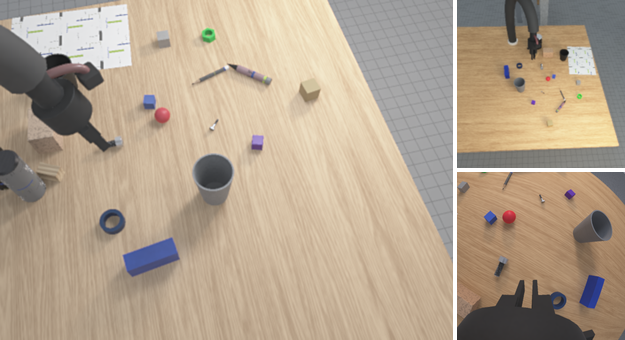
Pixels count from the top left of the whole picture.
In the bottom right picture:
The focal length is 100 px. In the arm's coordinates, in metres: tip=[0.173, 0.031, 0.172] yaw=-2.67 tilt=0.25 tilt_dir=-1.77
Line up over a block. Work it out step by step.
Block: pixel (490, 217)
Where the gripper would land: (524, 275)
Gap right in the image ~ -0.088 m
Gap up in the image ~ 0.151 m
Image right, in the arm's axes = (cos(yaw), sin(yaw)) = (cos(-2.67), sin(-2.67)) = (-0.891, -0.454)
Image up, in the arm's axes = (-sin(yaw), cos(yaw)) = (0.454, -0.891)
Move = gap right * image right + gap up * image up = -0.088 * (-0.891, -0.454) + 0.151 * (0.454, -0.891) = (0.147, -0.095) m
New position = tip + move = (0.173, 0.031) + (0.147, -0.095) = (0.320, -0.064) m
Length of the move = sqrt(0.147**2 + (-0.095)**2) = 0.175 m
Lined up before moving (within 0.02 m)? 0.175 >= 0.02, so no
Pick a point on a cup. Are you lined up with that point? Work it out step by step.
Cup: pixel (588, 231)
Where the gripper would land: (524, 275)
Gap right in the image ~ 0.141 m
Gap up in the image ~ 0.104 m
Image right, in the arm's axes = (cos(yaw), sin(yaw)) = (cos(-2.67), sin(-2.67)) = (-0.891, -0.454)
Image up, in the arm's axes = (-sin(yaw), cos(yaw)) = (0.454, -0.891)
Move = gap right * image right + gap up * image up = 0.141 * (-0.891, -0.454) + 0.104 * (0.454, -0.891) = (-0.078, -0.157) m
New position = tip + move = (0.173, 0.031) + (-0.078, -0.157) = (0.095, -0.126) m
Length of the move = sqrt((-0.078)**2 + (-0.157)**2) = 0.175 m
Lined up (within 0.02 m)? 0.175 >= 0.02, so no
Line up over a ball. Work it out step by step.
Ball: pixel (509, 216)
Where the gripper would land: (524, 275)
Gap right in the image ~ -0.038 m
Gap up in the image ~ 0.145 m
Image right, in the arm's axes = (cos(yaw), sin(yaw)) = (cos(-2.67), sin(-2.67)) = (-0.891, -0.454)
Image up, in the arm's axes = (-sin(yaw), cos(yaw)) = (0.454, -0.891)
Move = gap right * image right + gap up * image up = -0.038 * (-0.891, -0.454) + 0.145 * (0.454, -0.891) = (0.100, -0.112) m
New position = tip + move = (0.173, 0.031) + (0.100, -0.112) = (0.273, -0.081) m
Length of the move = sqrt(0.100**2 + (-0.112)**2) = 0.150 m
Lined up before moving (within 0.02 m)? 0.150 >= 0.02, so no
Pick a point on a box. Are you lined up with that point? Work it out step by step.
Box: pixel (460, 299)
Where the gripper would land: (524, 275)
Gap right in the image ~ -0.155 m
Gap up in the image ~ -0.046 m
Image right, in the arm's axes = (cos(yaw), sin(yaw)) = (cos(-2.67), sin(-2.67)) = (-0.891, -0.454)
Image up, in the arm's axes = (-sin(yaw), cos(yaw)) = (0.454, -0.891)
Move = gap right * image right + gap up * image up = -0.155 * (-0.891, -0.454) + (-0.046) * (0.454, -0.891) = (0.117, 0.111) m
New position = tip + move = (0.173, 0.031) + (0.117, 0.111) = (0.290, 0.142) m
Length of the move = sqrt(0.117**2 + 0.111**2) = 0.161 m
Lined up (within 0.02 m)? 0.161 >= 0.02, so no
